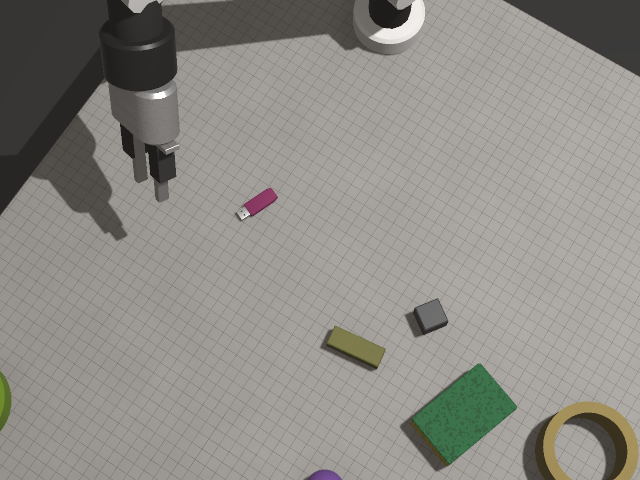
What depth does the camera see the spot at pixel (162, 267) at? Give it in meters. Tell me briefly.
Around 1.26 meters.
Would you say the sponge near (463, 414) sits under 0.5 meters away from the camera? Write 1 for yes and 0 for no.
0
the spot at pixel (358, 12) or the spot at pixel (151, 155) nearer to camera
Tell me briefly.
The spot at pixel (151, 155), it seems.
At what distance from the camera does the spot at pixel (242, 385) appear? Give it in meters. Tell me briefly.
It's roughly 1.22 meters from the lens.
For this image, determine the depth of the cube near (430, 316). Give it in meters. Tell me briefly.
It's about 1.21 meters away.
